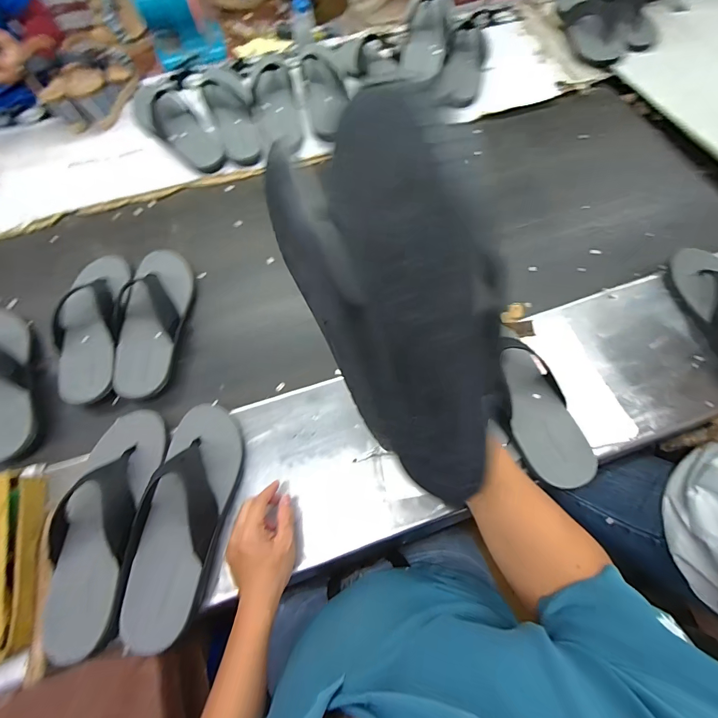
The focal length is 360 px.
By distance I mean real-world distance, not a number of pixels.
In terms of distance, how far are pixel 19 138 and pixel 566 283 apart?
1.30m

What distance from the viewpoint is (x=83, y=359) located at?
0.58 m

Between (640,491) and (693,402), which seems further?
(640,491)

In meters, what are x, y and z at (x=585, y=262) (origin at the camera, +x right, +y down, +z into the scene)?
(0.422, -0.181, 0.678)

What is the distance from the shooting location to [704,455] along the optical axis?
0.59 meters

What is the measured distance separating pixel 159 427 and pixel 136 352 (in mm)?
137

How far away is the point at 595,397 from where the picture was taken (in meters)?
0.55

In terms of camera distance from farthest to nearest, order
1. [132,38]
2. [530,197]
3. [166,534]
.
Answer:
[132,38]
[530,197]
[166,534]

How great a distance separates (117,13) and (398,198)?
1494 millimetres

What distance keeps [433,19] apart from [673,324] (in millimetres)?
791

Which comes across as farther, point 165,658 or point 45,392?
point 45,392

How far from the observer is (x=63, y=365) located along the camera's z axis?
58.9 centimetres

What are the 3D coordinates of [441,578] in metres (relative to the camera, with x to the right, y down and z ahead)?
(0.106, 0.283, 0.468)

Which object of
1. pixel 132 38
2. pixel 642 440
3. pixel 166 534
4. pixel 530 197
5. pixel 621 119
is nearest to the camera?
pixel 166 534

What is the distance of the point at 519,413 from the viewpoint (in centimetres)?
49.9

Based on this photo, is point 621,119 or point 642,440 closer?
point 642,440

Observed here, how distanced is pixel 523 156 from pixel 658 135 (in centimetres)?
37.3

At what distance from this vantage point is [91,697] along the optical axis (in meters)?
0.45

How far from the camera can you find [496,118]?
0.87m

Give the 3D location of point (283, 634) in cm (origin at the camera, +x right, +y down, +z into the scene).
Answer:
(-11.2, 41.2, 54.3)

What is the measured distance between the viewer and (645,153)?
0.83m

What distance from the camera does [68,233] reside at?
0.73 meters

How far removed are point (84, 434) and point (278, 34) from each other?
120.1 centimetres
